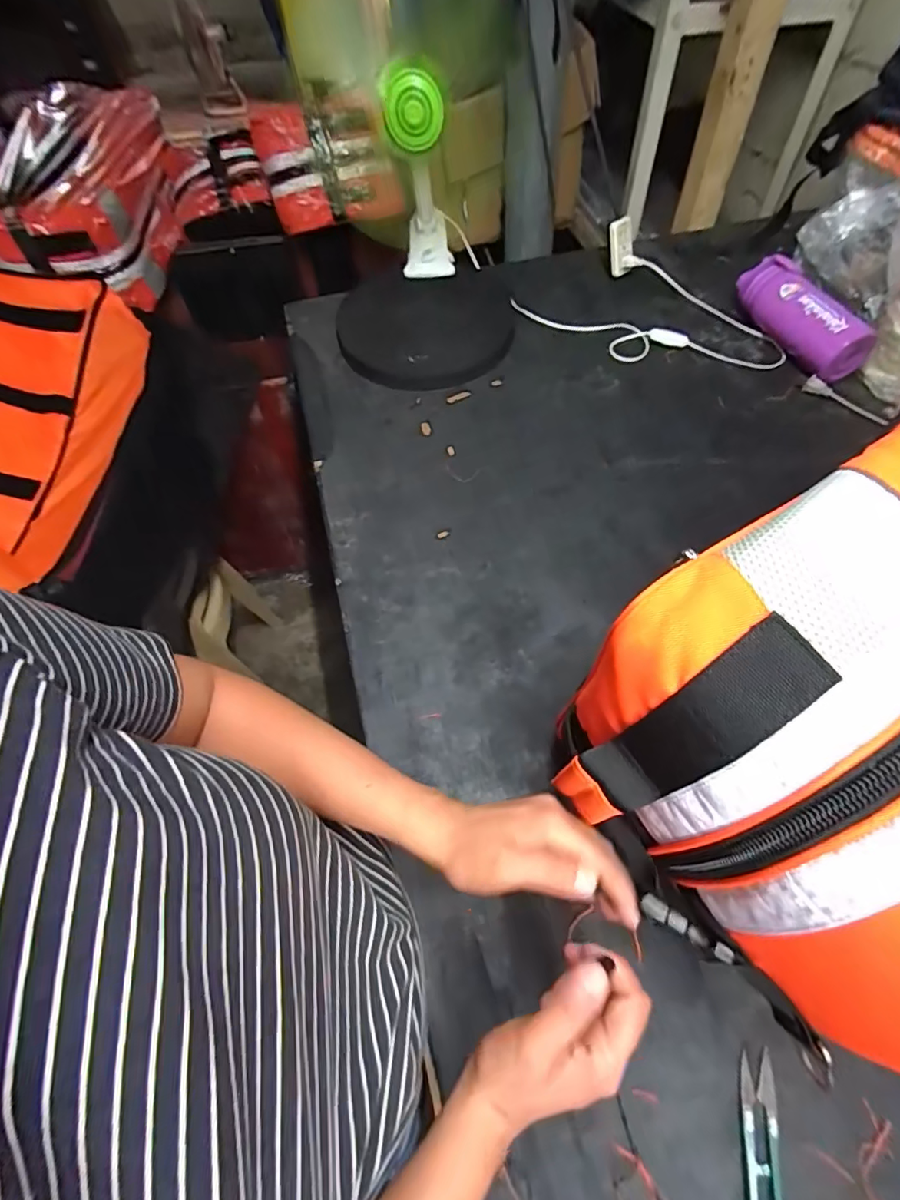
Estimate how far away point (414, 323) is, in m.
0.786
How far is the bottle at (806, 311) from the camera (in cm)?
75.9
